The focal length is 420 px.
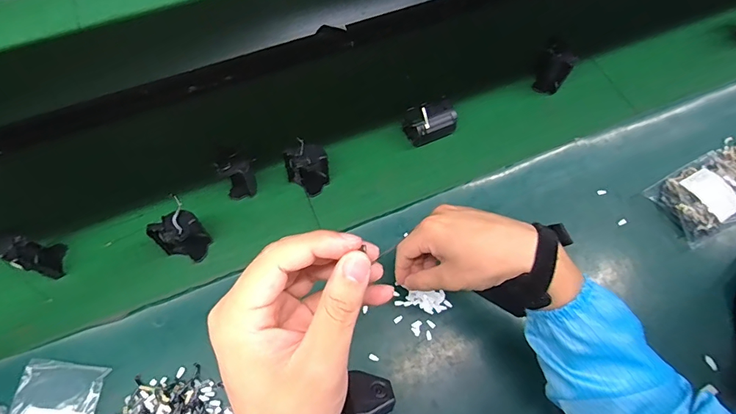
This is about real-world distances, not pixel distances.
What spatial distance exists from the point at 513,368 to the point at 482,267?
0.18 metres

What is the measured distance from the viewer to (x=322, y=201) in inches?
22.28

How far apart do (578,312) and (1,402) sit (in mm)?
588

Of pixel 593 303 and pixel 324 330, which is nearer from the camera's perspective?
pixel 324 330

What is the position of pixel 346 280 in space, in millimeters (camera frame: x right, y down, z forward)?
(-11, 39, 224)

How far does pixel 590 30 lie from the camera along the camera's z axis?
1319mm

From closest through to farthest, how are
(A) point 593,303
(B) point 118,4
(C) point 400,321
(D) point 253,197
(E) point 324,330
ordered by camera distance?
(E) point 324,330, (A) point 593,303, (C) point 400,321, (D) point 253,197, (B) point 118,4

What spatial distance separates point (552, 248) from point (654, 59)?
20.50 inches

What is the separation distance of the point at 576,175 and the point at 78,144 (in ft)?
2.35

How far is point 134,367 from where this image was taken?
46.5 cm

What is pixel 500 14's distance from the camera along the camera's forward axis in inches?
27.19

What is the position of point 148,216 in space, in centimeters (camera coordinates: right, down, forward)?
(-28.4, 1.3, 54.5)

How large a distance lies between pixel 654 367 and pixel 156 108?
2.317ft

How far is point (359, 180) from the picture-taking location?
0.58 metres

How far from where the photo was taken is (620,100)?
0.65 m

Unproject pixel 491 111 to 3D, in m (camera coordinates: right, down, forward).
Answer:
(0.186, -0.144, 0.640)

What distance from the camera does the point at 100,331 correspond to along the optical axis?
0.48m

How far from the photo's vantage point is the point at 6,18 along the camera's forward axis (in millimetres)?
696

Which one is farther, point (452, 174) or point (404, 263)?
point (452, 174)

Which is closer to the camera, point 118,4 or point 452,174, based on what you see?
point 452,174

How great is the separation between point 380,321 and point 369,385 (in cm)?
22.2

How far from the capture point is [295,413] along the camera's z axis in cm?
20.7

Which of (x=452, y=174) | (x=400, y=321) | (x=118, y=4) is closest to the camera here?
(x=400, y=321)
